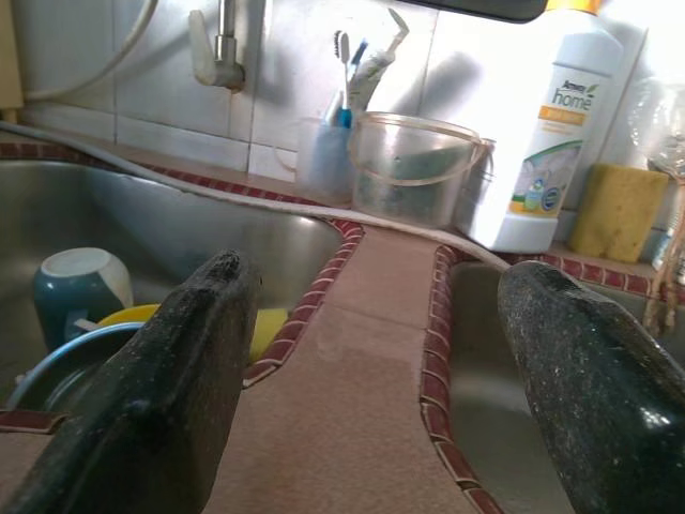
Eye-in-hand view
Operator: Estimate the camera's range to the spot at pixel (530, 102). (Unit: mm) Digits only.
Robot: 354
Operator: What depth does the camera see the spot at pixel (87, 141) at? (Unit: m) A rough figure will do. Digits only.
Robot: 0.53
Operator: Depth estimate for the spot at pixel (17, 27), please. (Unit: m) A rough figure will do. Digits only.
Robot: 0.54
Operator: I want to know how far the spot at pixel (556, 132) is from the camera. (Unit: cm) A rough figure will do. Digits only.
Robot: 36
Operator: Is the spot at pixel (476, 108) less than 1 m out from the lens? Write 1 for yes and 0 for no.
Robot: 1
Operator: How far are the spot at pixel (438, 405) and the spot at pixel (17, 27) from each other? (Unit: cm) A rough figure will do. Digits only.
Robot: 67
